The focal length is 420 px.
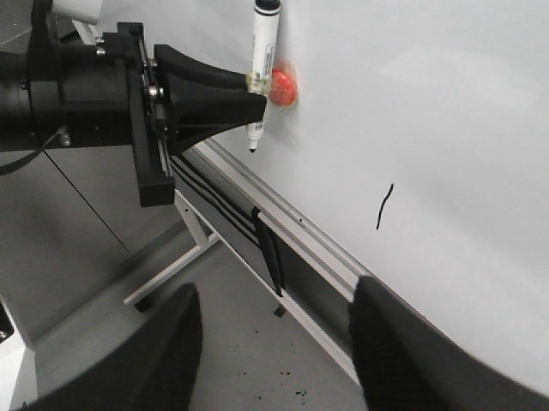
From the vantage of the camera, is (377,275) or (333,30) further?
(377,275)

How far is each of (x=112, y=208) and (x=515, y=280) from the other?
1110mm

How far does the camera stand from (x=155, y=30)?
45.6cm

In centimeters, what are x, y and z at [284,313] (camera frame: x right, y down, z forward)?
(1.9, 36.1, 129.1)

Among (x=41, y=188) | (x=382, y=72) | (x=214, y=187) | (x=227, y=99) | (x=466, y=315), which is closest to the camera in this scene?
(x=382, y=72)

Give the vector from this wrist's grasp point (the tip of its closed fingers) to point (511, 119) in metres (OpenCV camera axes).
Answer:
(0.102, -0.066, 0.069)

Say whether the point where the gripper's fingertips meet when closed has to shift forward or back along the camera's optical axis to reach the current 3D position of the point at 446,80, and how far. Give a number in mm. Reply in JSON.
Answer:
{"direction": "forward", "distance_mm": 83}

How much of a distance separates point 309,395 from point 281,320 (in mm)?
222

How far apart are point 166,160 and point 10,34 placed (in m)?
0.699

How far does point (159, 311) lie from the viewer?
95 mm

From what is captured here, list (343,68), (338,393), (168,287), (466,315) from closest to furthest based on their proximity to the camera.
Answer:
(343,68) → (466,315) → (338,393) → (168,287)

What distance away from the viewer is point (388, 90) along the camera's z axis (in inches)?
9.18

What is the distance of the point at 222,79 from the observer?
0.930 feet

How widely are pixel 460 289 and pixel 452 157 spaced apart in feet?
0.377

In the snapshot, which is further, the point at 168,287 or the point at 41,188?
the point at 168,287

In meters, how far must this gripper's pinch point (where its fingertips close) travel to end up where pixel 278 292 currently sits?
0.702

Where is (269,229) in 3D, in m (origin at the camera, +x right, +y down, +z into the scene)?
(-0.013, 0.052, 0.650)

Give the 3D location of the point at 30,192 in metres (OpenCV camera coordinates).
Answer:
(-0.568, -0.010, 0.972)

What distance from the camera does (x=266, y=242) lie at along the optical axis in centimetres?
66.9

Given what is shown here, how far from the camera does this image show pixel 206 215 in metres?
0.918

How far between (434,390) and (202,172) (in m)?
0.644

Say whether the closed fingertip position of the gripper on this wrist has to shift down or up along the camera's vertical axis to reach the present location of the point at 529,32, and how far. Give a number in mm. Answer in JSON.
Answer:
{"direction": "up", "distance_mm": 94}

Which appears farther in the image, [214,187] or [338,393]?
[338,393]

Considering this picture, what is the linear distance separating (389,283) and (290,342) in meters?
0.934

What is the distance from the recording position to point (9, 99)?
224 millimetres

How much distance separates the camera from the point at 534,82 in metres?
0.169

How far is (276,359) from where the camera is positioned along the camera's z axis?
47.84 inches
